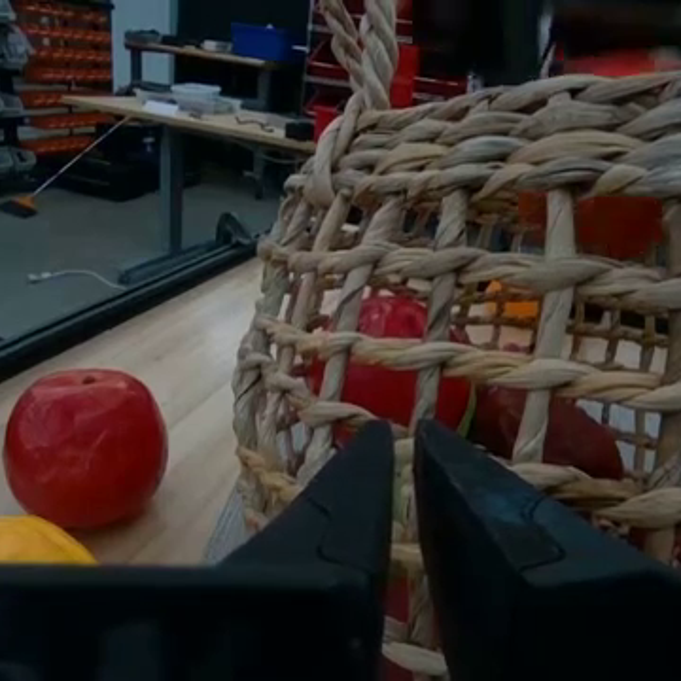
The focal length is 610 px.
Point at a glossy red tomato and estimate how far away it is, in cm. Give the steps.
Position in the image: (84, 445)
Opposite edges: (4, 448), (165, 448)
Span in pixels = 165 - 4 = 161 px
Actual span ~ 7.7 cm
Depth = focal length * actual span / span in pixels = 610 * 7.7 / 161 = 29.2 cm
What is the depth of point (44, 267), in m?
2.695
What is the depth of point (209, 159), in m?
4.067
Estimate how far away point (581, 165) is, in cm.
11.5
